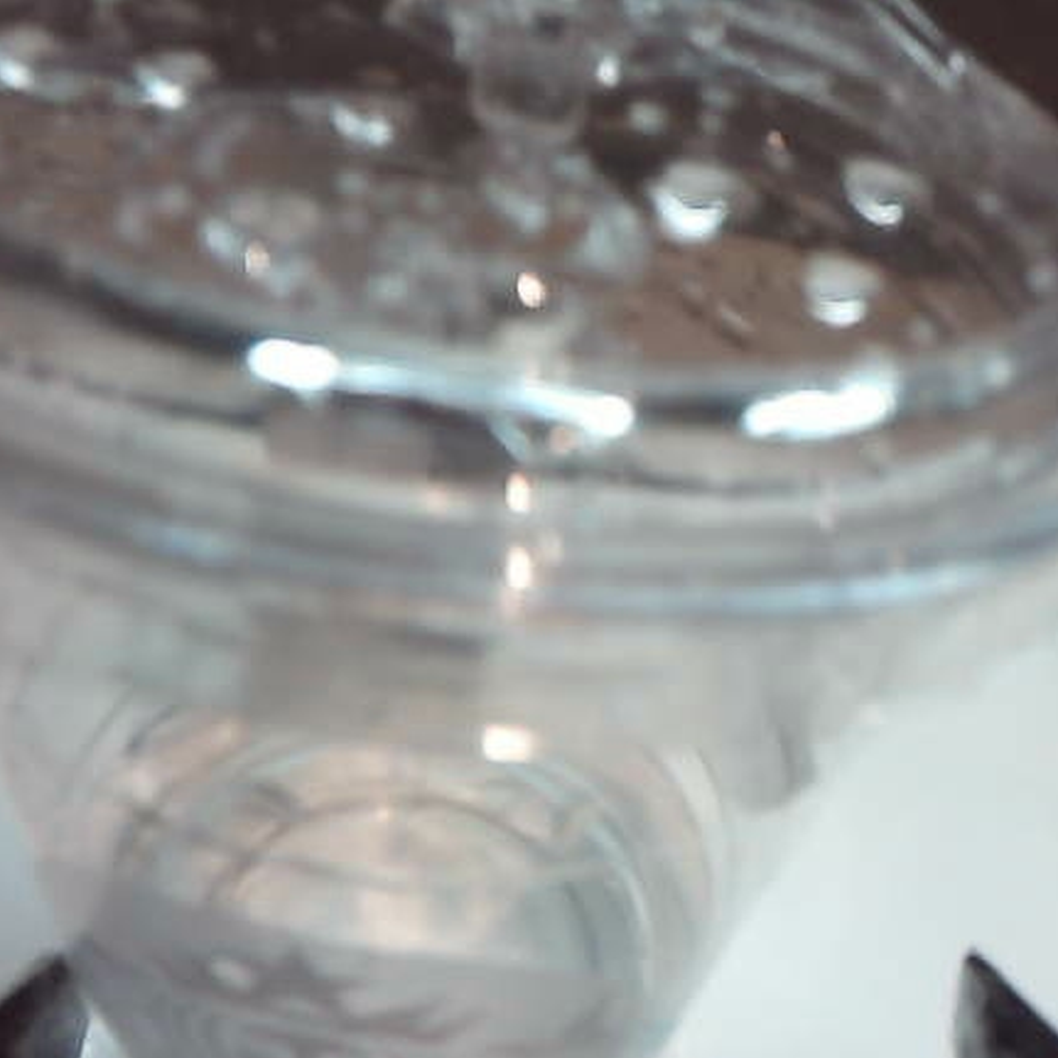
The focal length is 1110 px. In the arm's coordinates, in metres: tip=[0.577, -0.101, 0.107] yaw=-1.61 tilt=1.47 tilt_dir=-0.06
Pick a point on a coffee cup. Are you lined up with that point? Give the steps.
Coffee cup: at (533, 570)
Going straight down, the gripper lands: below the image
Gap right in the image ≈ -0.002 m
Gap up in the image ≈ 0.126 m
Image right, in the arm's axes = (cos(yaw), sin(yaw)) = (cos(-1.61), sin(-1.61)) = (-0.039, -0.999)
Image up, in the arm's axes = (-sin(yaw), cos(yaw)) = (0.999, -0.039)
Move = gap right · image right + gap up · image up = -0.002 · (-0.039, -0.999) + 0.126 · (0.999, -0.039) = (0.126, -0.003) m
Goal = tip + move = (0.577, -0.101) + (0.126, -0.003) = (0.703, -0.104) m
Distance to move = √(0.126² + (-0.003)²) = 0.126 m
Lined up (within 0.02 m)? 0.126 ≥ 0.02, so no
